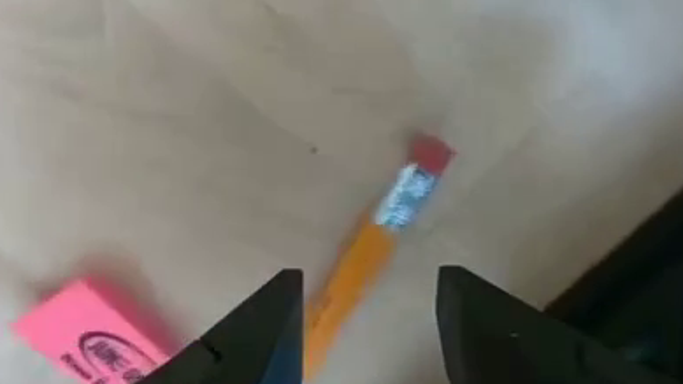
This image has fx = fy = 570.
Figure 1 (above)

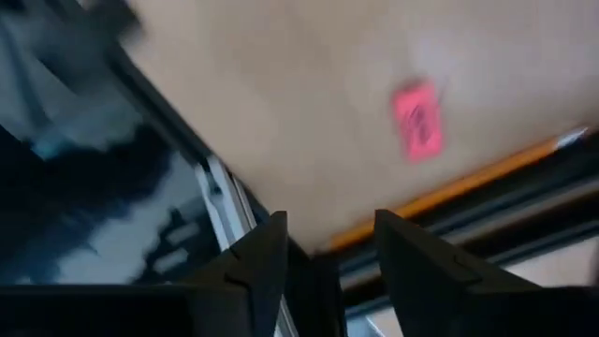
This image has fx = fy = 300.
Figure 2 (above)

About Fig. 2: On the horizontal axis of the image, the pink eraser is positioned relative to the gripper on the right.
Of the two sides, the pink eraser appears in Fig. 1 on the left.
